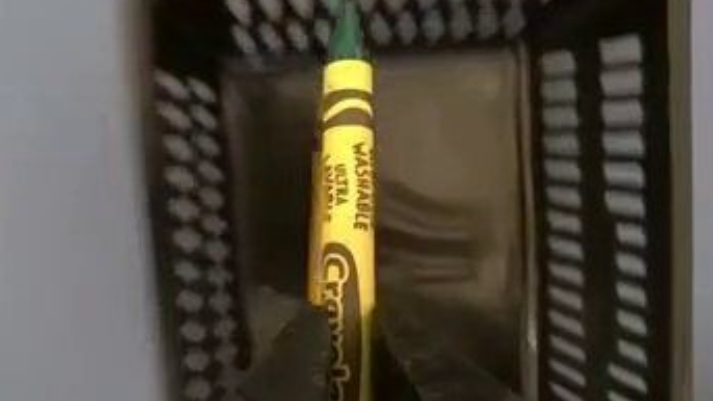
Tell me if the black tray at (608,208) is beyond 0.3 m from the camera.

No.

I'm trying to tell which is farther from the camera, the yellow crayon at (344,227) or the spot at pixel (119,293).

My answer is the spot at pixel (119,293).

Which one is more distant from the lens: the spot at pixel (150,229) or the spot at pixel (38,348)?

The farther one is the spot at pixel (38,348).

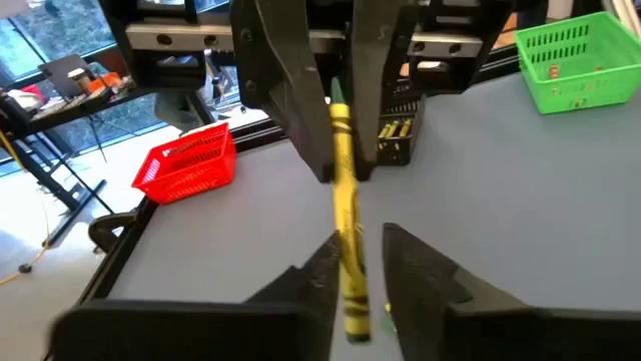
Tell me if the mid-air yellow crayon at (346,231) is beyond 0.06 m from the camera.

Yes.

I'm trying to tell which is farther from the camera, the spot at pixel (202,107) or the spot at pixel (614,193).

My answer is the spot at pixel (202,107).

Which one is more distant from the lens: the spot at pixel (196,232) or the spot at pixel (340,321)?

The farther one is the spot at pixel (196,232).

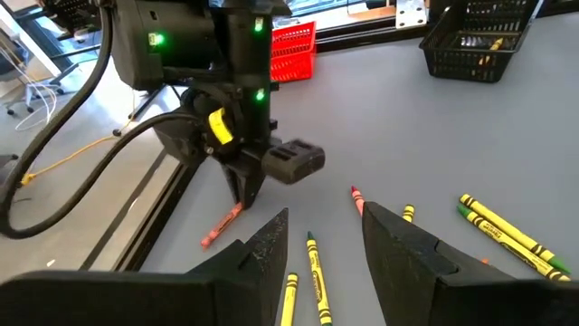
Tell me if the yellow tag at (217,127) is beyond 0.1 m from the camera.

Yes.

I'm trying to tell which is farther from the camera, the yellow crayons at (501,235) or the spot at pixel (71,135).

My answer is the spot at pixel (71,135).

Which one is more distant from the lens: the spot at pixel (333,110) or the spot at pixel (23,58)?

The farther one is the spot at pixel (23,58).

